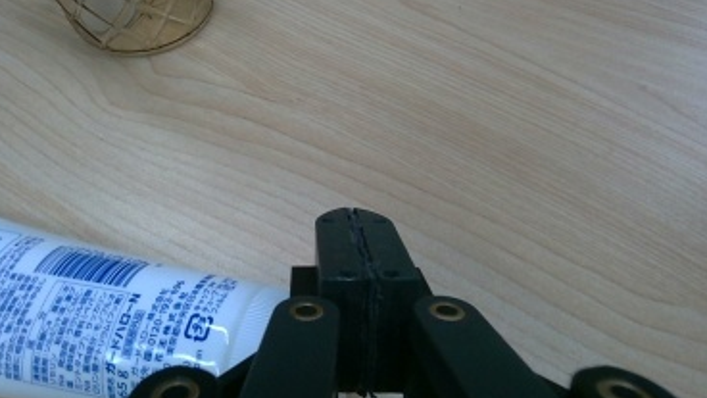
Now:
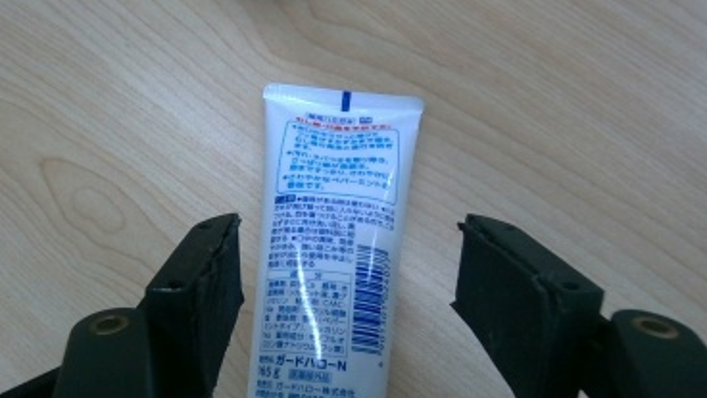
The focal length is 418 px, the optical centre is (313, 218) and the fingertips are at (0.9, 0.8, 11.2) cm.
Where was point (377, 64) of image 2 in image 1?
[211, 105]
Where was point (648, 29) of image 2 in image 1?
[461, 60]
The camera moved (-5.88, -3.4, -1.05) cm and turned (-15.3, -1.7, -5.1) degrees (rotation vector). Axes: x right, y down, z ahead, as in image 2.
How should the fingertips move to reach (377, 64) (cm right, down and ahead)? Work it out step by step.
Same point in image 1: (211, 105)
Lens distortion: small
Corrected for the turn = (211, 105) rotated by (15.3, 1.7, 5.1) degrees = (229, -36)
Disparity in x = 229 - 377 = -148 px
Pixels from centre = 229 - 313 = -84 px
Depth = (focal length * move right - pixels from centre * move ahead) / disparity = (418 * (-5.88) - (-84) * (-1.05)) / (-148) = (-2457.84 - 88.2) / (-148) = -2546.04 / (-148) = 17.2 cm
Right of the camera = (x - centre x) * depth / focal length = (377 - 313) * 17.2 / 418 = 2.6 cm
Down from the camera = (y - centre y) * depth / focal length = (64 - 218) * 17.2 / 418 = -6.3 cm
From the fingertips = (right, down, depth) - fingertips = (2.6, -6.3, 17.2) - (0.9, 0.8, 11.2) = (1.7, -7.1, 6.0) cm
Between the fingers? no
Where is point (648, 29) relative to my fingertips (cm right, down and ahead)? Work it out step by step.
Same point in image 1: (461, 60)
Lens distortion: small
Corrected for the turn = (461, 60) rotated by (15.3, 1.7, 5.1) degrees = (520, -71)
Disparity in x = 520 - 648 = -128 px
Pixels from centre = 520 - 313 = 207 px
Depth = (focal length * move right - pixels from centre * move ahead) / disparity = (418 * (-5.88) - 207 * (-1.05)) / (-128) = (-2457.84 - (-217.35)) / (-128) = -2240.49 / (-128) = 17.5 cm
Right of the camera ~ 14.2 cm
Down from the camera ~ -8.0 cm
From the fingertips = (right, down, depth) - fingertips = (14.2, -8.0, 17.5) - (0.9, 0.8, 11.2) = (13.3, -8.8, 6.3) cm
Between the fingers? no
